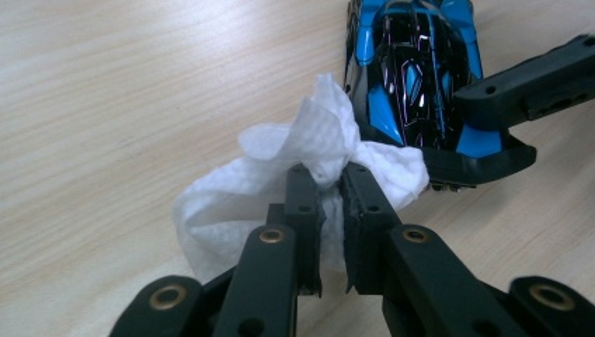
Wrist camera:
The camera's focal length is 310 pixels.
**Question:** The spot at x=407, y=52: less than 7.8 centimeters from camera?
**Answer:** no

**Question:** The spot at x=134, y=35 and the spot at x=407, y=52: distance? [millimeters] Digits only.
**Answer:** 150

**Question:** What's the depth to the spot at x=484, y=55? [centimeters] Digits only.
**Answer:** 19

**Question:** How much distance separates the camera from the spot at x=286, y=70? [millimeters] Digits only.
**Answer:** 167

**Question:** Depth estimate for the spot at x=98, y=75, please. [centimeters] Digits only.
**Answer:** 16

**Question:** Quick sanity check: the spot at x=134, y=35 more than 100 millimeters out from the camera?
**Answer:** yes

